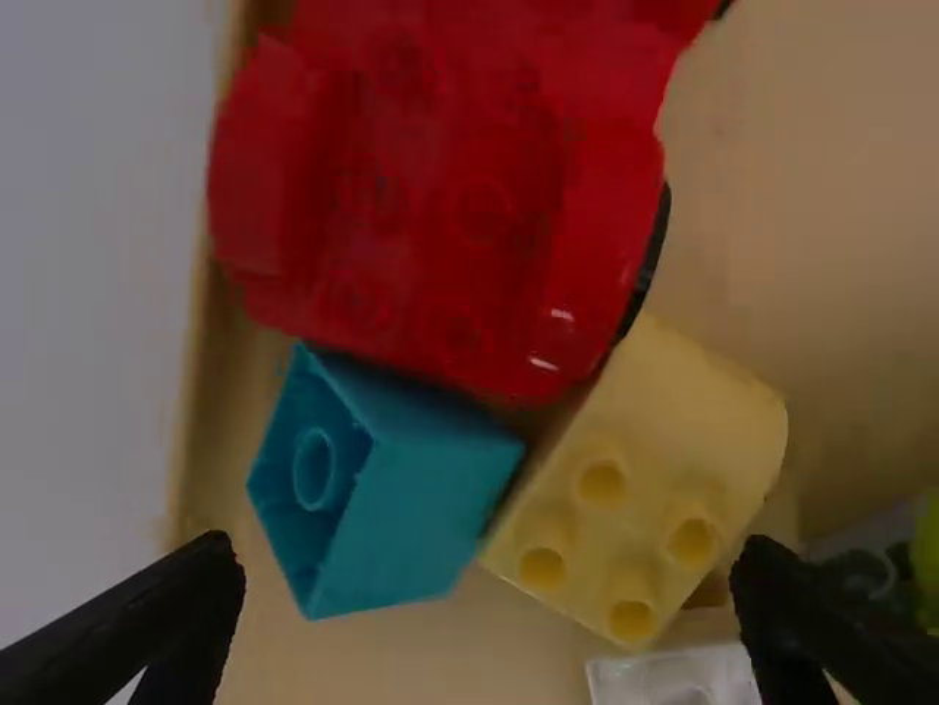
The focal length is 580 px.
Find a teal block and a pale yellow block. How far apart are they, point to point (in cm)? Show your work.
Teal block: pixel (389, 486), depth ≈ 8.4 cm
Pale yellow block: pixel (647, 486), depth ≈ 9.0 cm
Offset in the image plane ≈ 4.0 cm
Depth offset = 9.0 − 8.4 = 0.6 cm
Straight-line distance = √(offset in the image plane² + depth offset²) = √(4.0² + 0.6²) = 4.0 cm
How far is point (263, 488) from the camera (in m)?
0.100
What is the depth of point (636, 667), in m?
0.108
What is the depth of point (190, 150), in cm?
10.5
